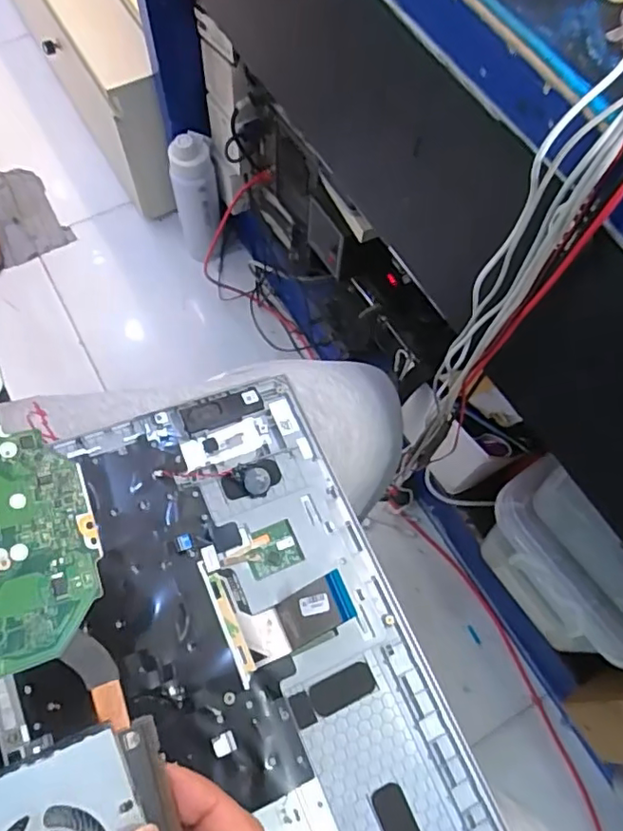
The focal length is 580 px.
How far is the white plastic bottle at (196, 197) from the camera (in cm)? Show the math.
Opposite edges: (179, 134), (204, 261)
Real size ≈ 24.4 cm
Size in pixels = √((204 - 179)² + (261 - 134)²) = 129 px
Depth = focal length · real size / size in pixels = 580 · 24.4 / 129 = 109.7 cm
